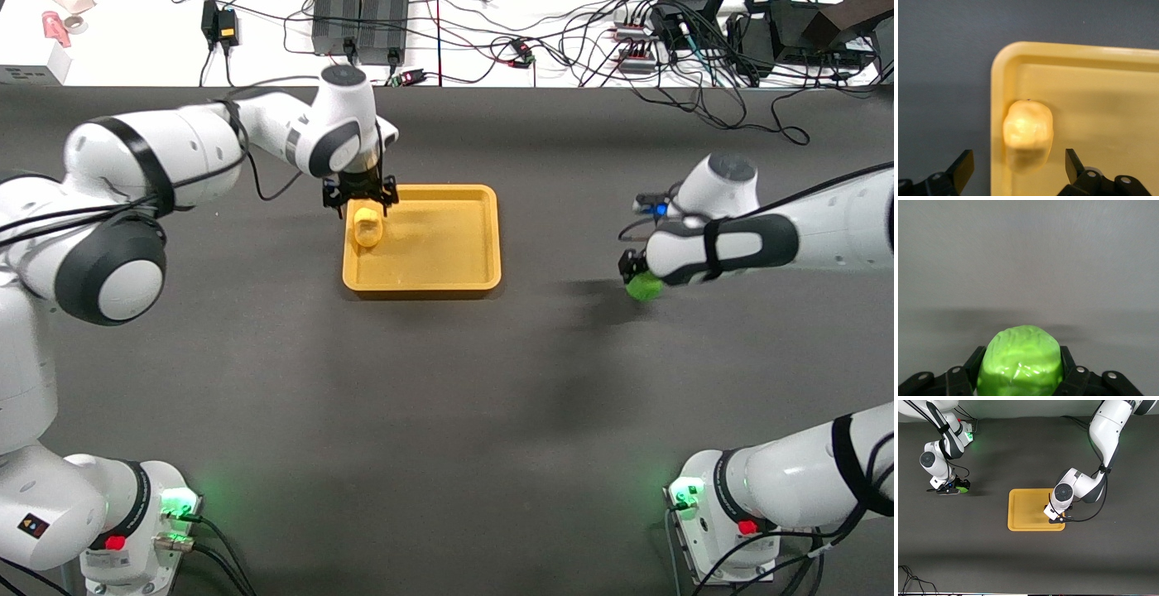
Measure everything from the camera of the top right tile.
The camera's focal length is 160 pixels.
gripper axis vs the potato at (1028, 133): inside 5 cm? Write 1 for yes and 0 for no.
1
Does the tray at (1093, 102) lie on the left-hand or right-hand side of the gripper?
Right, as far as I can tell.
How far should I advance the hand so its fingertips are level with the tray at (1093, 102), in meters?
I'd say 0.053 m.
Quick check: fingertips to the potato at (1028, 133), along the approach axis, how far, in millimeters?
Roughly 19 mm ahead of the tips.
